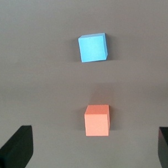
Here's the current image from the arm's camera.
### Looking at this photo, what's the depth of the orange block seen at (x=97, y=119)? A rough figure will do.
Around 0.56 m.

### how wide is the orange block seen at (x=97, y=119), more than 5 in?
No.

